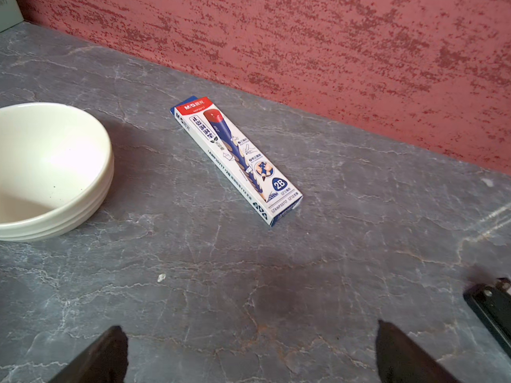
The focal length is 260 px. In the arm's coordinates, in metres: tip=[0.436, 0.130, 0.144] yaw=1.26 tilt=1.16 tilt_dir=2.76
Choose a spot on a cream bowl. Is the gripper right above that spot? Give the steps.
Cream bowl: pixel (17, 177)
Spot straight below the gripper: (219, 382)
Gap right in the picture ≈ -0.192 m
Gap up in the picture ≈ 0.133 m
Picture right, in the arm's axes = (cos(yaw), sin(yaw)) = (cos(1.26), sin(1.26)) = (0.306, 0.952)
Picture up, in the arm's axes = (-sin(yaw), cos(yaw)) = (-0.952, 0.306)
Move = gap right * picture right + gap up * picture up = -0.192 * (0.306, 0.952) + 0.133 * (-0.952, 0.306) = (-0.185, -0.142) m
New position = tip + move = (0.436, 0.130) + (-0.185, -0.142) = (0.251, -0.012) m
Length of the move = sqrt((-0.185)^2 + (-0.142)^2) = 0.233 m
Lined up (within 0.02 m)? 0.233 >= 0.02, so no
